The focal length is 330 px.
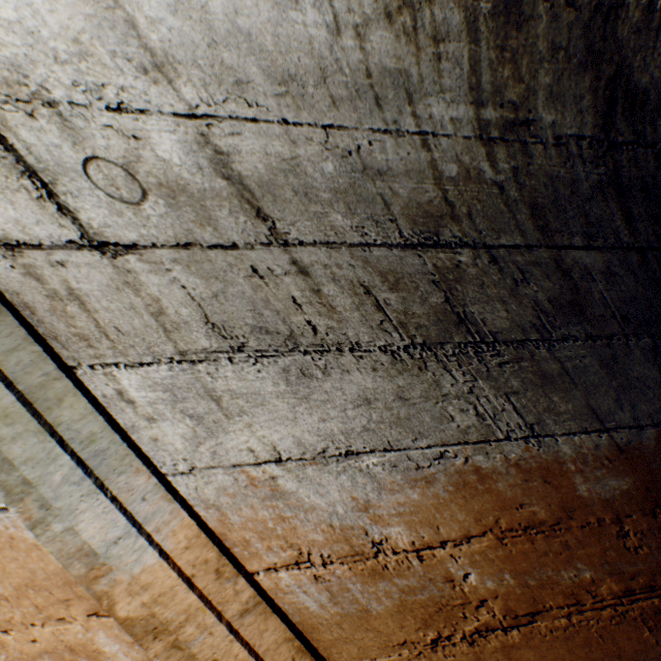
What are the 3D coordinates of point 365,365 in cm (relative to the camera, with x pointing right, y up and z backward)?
(9, -9, -88)

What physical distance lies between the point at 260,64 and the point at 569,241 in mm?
923

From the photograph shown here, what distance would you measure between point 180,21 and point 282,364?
719mm

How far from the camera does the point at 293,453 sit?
2.78 feet

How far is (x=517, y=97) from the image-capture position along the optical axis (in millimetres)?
792

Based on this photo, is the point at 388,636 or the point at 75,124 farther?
the point at 388,636

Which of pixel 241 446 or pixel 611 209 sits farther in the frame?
pixel 611 209

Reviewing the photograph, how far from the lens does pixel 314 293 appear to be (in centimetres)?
85

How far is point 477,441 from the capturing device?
0.93 meters

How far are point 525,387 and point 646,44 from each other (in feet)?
2.81

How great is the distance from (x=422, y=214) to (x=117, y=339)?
81 centimetres

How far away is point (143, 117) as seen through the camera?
692mm

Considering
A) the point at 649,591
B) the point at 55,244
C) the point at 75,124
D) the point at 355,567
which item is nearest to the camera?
the point at 75,124

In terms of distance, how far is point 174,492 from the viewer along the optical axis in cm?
78

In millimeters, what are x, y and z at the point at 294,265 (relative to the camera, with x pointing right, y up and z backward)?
(-90, 163, -833)

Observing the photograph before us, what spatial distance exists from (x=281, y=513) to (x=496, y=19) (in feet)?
3.99

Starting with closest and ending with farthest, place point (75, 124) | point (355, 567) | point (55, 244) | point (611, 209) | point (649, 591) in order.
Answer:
1. point (75, 124)
2. point (55, 244)
3. point (355, 567)
4. point (611, 209)
5. point (649, 591)

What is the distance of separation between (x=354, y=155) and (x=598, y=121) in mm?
643

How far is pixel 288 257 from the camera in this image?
83cm

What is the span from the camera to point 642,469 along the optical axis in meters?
1.03

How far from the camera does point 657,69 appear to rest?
794 millimetres

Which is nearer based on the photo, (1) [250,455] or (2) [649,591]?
(1) [250,455]

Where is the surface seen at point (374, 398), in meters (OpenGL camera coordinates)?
(0.12, -0.18, -0.88)
